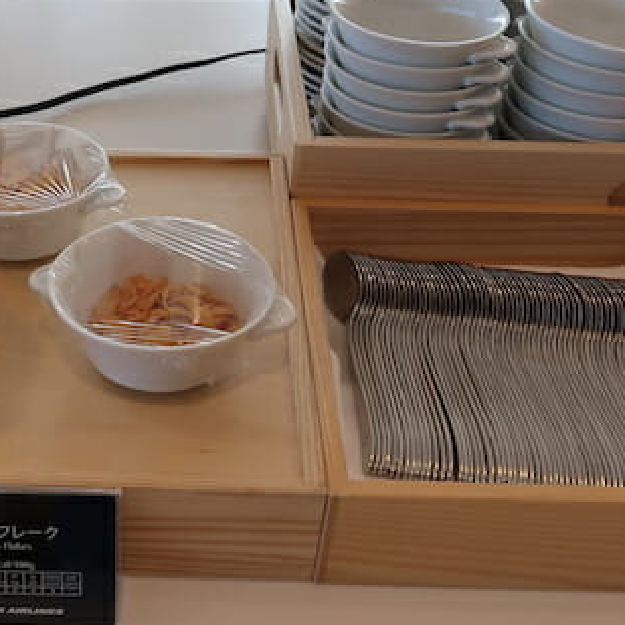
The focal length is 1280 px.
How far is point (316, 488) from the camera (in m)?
0.63
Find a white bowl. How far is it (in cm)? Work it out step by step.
Pixel: (181, 268)
Opposite edges: (31, 286), (294, 308)
Size in the image = sqrt((294 - 31)**2 + (308 - 286)**2) = 264 px
True size ~ 14.8 cm
Distance = focal length * true size / size in the image = 1280 * 14.8 / 264 = 71.8 cm
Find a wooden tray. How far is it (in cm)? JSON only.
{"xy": [11, 411], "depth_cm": 67.7}
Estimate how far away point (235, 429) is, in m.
0.67
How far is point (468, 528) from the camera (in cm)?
64.5
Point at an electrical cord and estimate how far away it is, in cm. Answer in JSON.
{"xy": [77, 94], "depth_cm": 108.6}
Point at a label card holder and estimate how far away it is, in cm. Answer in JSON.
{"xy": [9, 557], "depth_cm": 64.1}
